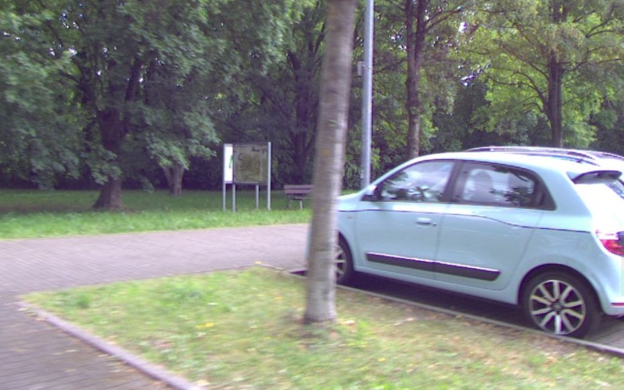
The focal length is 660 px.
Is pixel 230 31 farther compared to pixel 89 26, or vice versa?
pixel 230 31

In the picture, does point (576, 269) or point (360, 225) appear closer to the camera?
point (576, 269)

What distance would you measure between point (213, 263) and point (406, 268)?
2.27 metres

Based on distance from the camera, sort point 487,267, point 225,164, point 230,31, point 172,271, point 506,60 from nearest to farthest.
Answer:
point 487,267
point 172,271
point 230,31
point 225,164
point 506,60

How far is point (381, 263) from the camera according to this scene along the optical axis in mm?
7356

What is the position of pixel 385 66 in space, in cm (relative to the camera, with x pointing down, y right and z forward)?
(-502, 289, 2776)

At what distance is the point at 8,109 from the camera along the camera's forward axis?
1163 cm

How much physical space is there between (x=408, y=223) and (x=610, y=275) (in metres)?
1.87

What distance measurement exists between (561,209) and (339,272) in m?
2.43

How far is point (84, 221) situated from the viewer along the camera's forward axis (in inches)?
460

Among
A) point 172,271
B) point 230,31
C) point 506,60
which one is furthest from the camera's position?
point 506,60

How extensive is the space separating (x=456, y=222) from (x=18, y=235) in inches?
243

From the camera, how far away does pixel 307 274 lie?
8.25m

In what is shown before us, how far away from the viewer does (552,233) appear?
20.2 feet

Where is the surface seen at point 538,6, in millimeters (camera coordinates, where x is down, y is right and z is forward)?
(-5215, 6353, 20261)

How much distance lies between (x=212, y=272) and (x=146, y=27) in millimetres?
6358

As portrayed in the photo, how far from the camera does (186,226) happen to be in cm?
1160

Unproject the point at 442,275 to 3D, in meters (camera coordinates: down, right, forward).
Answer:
(0.75, 1.24, 6.88)

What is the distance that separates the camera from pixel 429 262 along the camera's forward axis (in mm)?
6931

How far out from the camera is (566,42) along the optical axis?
75.5 ft

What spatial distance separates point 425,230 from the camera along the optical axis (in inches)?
274

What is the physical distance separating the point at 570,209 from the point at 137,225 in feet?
22.9

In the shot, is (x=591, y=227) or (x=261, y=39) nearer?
(x=591, y=227)
